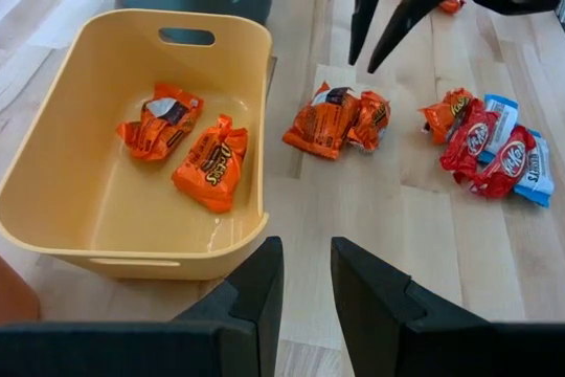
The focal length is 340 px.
**In a left-to-right scan of the image, is the red wrapper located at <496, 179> met after or before the midpoint?**
After

**Does nudging the orange packet located at <207, 174> on its left side, as the camera sees it, move it farther or closer, relative to the red wrapper?**
Closer

**Which side border of the image, right or left, has more space between it and the yellow bin located at <91, 208>?**
Right

